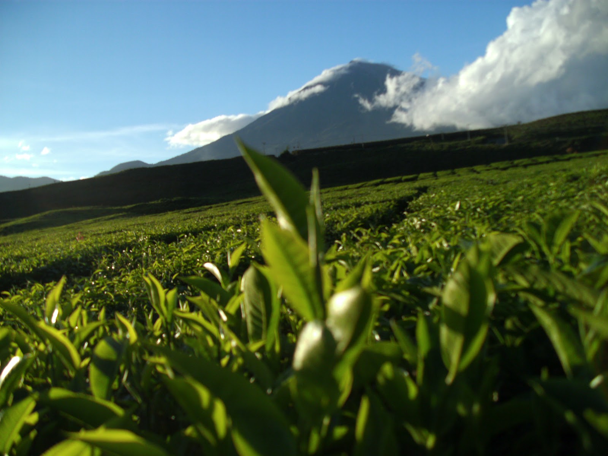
the pointed leaf near 465,312 tip-to-tip length (meters)	0.06
the tea leaf near 279,190 distance from lens (meters)	0.21
spatial distance the tea leaf near 279,190 to the pointed leaf near 465,312 (meters)	0.11
distance camera to the pointed leaf near 465,312 (meters)	0.23
